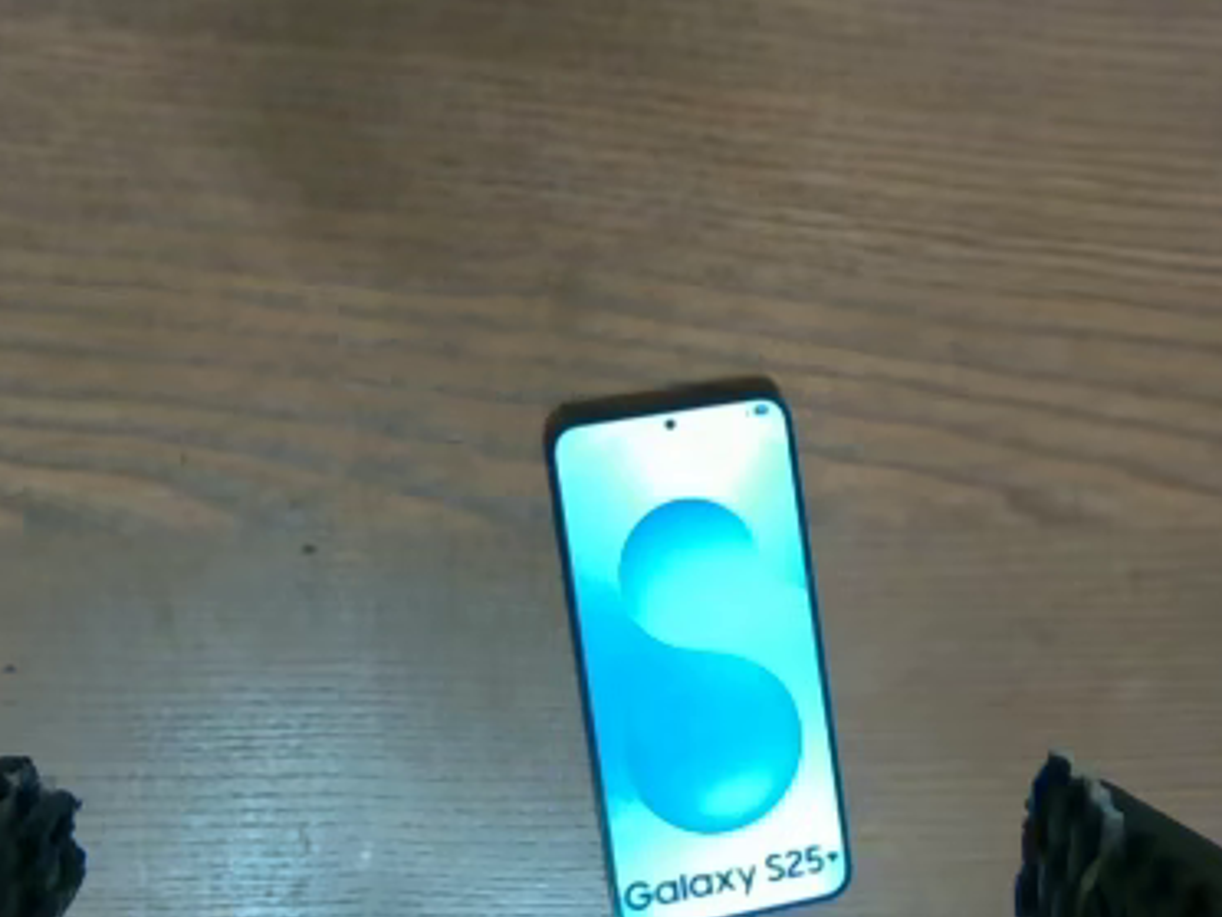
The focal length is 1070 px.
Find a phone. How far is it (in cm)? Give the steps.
Pixel: (691, 593)
Endpoints: (662, 392), (735, 913)
Apparent span = √((735 − 662)² + (913 − 392)²) = 526 px
Real span ≈ 15.9 cm
Depth = focal length × real span / apparent span = 1070 × 15.9 / 526 = 32.3 cm
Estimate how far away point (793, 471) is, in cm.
32.4
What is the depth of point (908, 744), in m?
0.340
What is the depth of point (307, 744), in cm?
31.2
